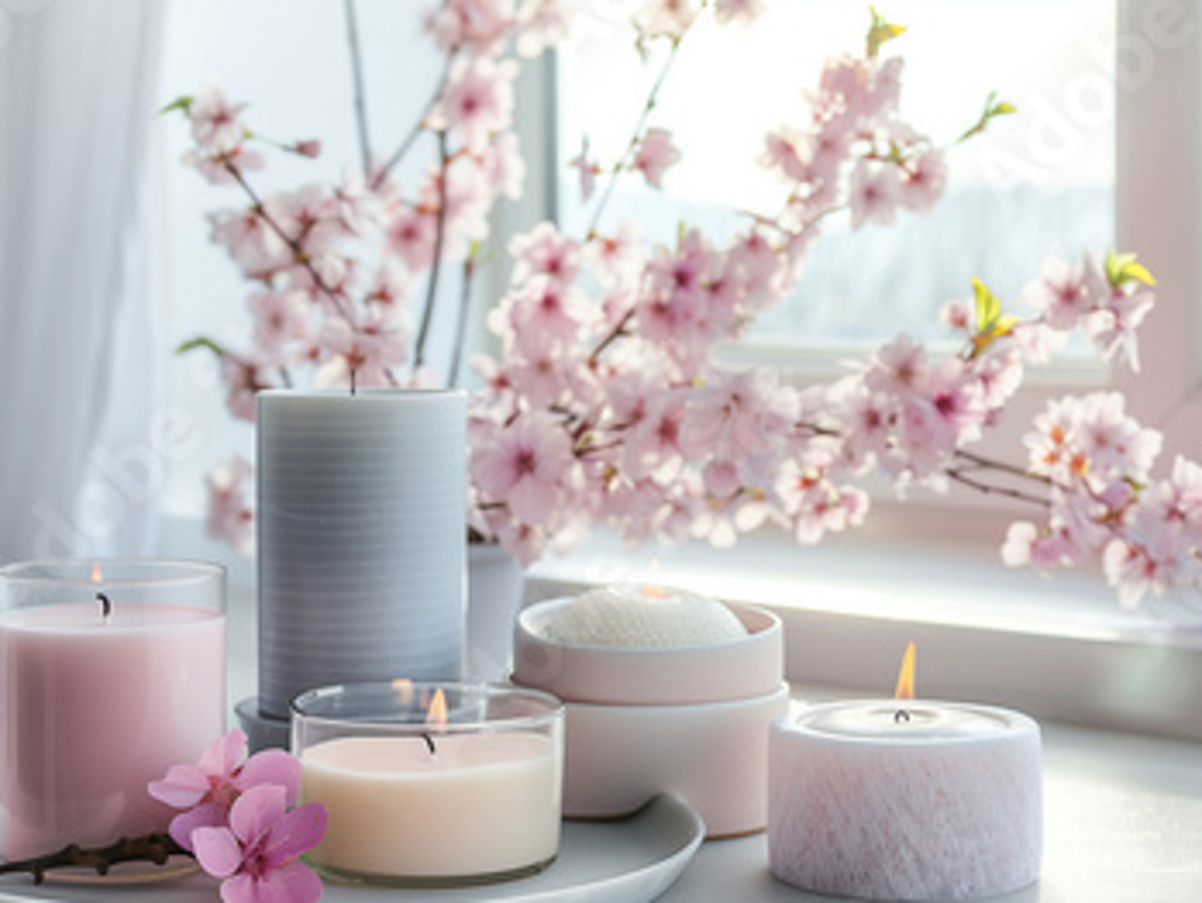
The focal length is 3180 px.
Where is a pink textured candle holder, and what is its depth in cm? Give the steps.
Location: (904, 801)
Edges: (769, 797), (1041, 808)
Size in pixels = sqrt((1041 - 769)**2 + (808 - 797)**2) = 272 px
Actual size ~ 8.8 cm
Distance = focal length * actual size / size in pixels = 3180 * 8.8 / 272 = 102.9 cm
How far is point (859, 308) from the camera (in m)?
1.68
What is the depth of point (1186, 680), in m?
1.29
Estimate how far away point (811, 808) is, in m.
1.04
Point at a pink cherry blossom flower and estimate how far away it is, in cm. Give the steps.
Location: (222, 784)
Edges: (167, 804), (291, 756)
Size in pixels = sqrt((291 - 167)**2 + (804 - 756)**2) = 133 px
Actual size ~ 4.3 cm
Distance = focal length * actual size / size in pixels = 3180 * 4.3 / 133 = 102.8 cm
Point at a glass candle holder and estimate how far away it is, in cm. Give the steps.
Location: (101, 694)
Edges: (43, 853), (149, 560)
Size in pixels = sqrt((149 - 43)**2 + (853 - 560)**2) = 312 px
Actual size ~ 10.3 cm
Distance = focal length * actual size / size in pixels = 3180 * 10.3 / 312 = 105.0 cm
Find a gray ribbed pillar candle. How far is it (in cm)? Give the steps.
Location: (359, 539)
Edges: (349, 680), (370, 391)
Size in pixels = sqrt((370 - 349)**2 + (680 - 391)**2) = 290 px
Actual size ~ 10.3 cm
Distance = focal length * actual size / size in pixels = 3180 * 10.3 / 290 = 112.9 cm
